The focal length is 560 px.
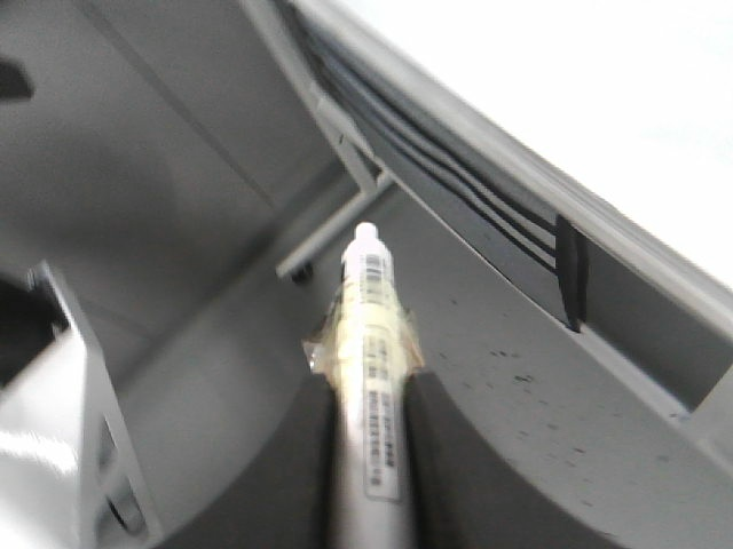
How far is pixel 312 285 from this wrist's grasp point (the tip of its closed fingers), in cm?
124.5

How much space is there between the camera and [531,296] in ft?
2.11

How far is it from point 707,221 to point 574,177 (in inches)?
2.66

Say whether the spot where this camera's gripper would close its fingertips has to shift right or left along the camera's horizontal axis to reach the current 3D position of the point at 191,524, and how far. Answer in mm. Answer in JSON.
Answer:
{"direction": "left", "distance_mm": 22}

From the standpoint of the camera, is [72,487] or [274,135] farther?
[274,135]

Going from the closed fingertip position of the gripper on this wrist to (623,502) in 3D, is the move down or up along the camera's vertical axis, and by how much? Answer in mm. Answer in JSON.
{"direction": "down", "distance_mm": 369}

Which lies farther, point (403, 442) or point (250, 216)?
point (250, 216)

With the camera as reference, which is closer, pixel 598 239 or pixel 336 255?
pixel 598 239

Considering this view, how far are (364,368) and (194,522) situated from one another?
0.05m

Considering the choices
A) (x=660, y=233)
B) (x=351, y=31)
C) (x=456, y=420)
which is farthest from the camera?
(x=351, y=31)

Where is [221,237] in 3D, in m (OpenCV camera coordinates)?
(-0.339, -0.058, 1.271)

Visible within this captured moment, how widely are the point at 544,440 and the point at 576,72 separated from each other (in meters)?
0.89

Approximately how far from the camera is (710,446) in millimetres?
550

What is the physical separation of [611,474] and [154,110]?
999mm

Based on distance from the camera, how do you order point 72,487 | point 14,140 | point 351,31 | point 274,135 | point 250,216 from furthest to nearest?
point 250,216, point 274,135, point 14,140, point 72,487, point 351,31

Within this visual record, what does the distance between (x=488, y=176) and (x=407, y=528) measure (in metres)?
0.41

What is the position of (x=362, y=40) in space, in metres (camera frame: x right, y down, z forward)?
(-0.006, -0.157, 0.397)

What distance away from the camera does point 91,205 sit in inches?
40.44

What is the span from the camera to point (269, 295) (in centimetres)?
138.3

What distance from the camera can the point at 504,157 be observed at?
12.73 inches

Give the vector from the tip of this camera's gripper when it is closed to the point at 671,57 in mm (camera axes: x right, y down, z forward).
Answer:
(123, -117, 117)

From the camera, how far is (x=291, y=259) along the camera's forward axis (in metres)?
1.34

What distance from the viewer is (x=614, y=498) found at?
952 mm

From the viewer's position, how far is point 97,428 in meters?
0.52

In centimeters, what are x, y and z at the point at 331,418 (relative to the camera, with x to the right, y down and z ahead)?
(-0.7, 2.7, 9.7)

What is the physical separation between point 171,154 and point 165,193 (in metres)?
0.09

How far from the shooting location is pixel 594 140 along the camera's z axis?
27.6 cm
